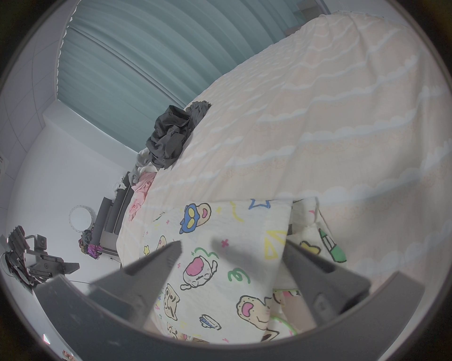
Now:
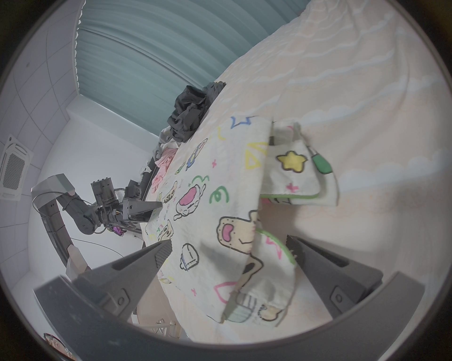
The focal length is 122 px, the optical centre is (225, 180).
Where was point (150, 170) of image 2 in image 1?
[124, 187]
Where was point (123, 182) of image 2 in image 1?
[96, 199]
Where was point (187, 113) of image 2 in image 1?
[169, 138]
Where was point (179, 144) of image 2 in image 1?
[158, 168]
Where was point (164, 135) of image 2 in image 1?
[142, 157]
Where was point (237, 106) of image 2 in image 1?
[232, 144]
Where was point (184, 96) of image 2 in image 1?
[166, 117]
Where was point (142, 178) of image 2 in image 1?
[116, 195]
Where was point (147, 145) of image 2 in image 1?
[122, 159]
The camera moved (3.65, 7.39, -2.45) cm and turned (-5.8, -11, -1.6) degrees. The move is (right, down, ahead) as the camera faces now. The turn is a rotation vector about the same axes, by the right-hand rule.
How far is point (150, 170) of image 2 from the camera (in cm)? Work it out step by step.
Match in image 1: (124, 187)
Lens distortion: too large to triangulate
Depth ≈ 225.0 cm
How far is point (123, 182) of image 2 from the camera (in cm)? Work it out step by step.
Match in image 1: (96, 199)
Lens distortion: too large to triangulate
Depth ≈ 199.0 cm
